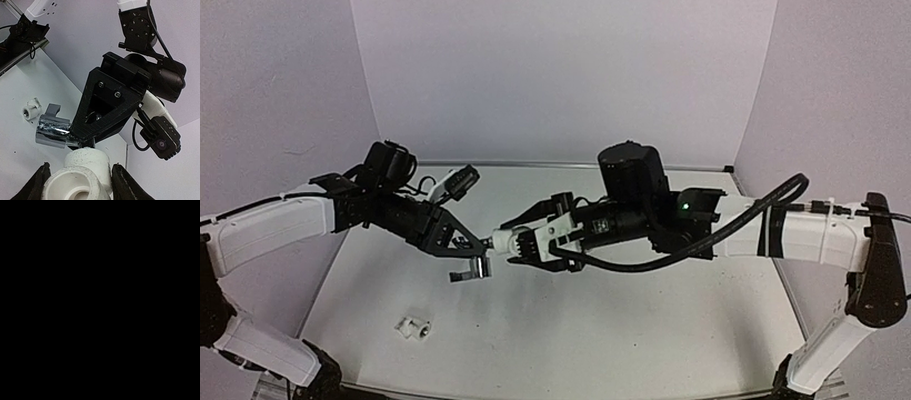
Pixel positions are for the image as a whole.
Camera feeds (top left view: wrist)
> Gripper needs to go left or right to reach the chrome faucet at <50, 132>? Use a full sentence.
To reach the chrome faucet at <50, 132>, the hand has to go left.
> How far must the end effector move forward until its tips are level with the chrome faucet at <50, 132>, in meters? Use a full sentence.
Along the gripper's pointing direction, the chrome faucet at <50, 132> lies ahead of the fingertips by 0.038m.
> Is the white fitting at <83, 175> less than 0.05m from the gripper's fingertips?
Yes
